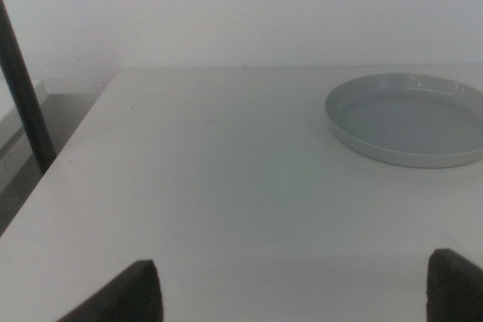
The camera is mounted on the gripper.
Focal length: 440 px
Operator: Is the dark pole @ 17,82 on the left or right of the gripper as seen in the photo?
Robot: left
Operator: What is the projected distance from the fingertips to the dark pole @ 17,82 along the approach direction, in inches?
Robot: 12.0 in
